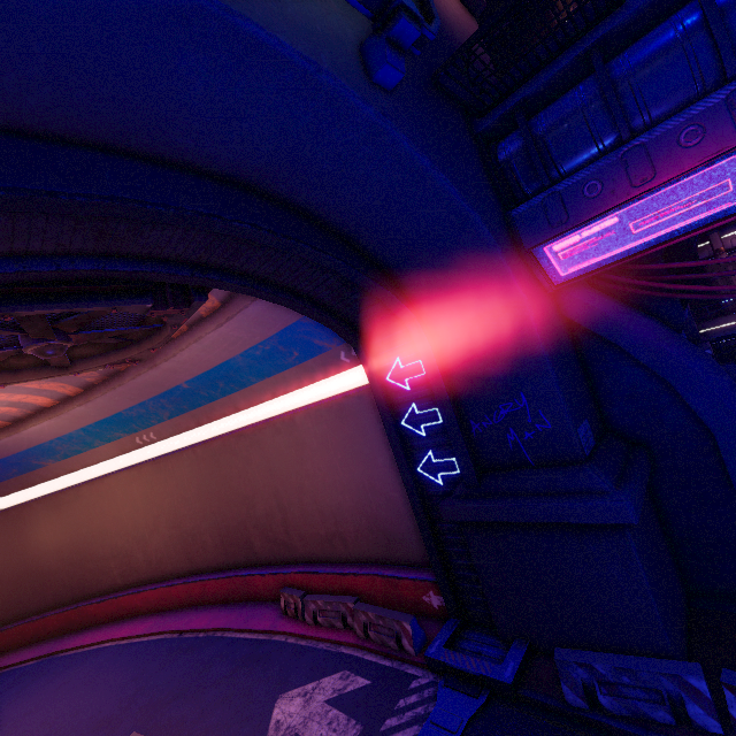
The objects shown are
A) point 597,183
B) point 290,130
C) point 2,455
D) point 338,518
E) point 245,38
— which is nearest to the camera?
point 245,38

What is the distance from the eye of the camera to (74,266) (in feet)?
21.0

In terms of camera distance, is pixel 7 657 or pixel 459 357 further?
pixel 7 657

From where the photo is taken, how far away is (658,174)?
6.77 metres

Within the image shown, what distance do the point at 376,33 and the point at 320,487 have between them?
13523mm

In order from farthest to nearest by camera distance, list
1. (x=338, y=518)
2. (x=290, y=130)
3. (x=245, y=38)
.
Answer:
1. (x=338, y=518)
2. (x=290, y=130)
3. (x=245, y=38)

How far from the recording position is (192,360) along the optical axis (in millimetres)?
13727

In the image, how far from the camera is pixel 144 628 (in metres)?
17.9

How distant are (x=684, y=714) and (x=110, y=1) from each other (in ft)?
43.2

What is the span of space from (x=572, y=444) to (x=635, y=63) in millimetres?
7428

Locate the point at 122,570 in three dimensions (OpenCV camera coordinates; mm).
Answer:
(-13615, 11255, 20406)

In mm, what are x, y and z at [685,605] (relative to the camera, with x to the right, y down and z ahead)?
(7601, 5677, 8797)

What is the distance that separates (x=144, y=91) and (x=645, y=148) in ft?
27.1

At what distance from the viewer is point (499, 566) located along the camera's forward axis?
9.37 meters

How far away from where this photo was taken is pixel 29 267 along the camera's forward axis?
5.96 m

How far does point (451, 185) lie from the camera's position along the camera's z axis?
6914mm

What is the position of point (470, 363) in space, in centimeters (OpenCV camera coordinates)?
(260, -10, 928)

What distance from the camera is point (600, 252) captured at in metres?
8.20

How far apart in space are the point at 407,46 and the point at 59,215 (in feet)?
19.2

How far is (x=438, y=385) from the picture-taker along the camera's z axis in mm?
9695

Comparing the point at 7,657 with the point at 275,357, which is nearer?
the point at 275,357

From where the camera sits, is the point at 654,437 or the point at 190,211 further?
the point at 654,437

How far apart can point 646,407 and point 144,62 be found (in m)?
11.6
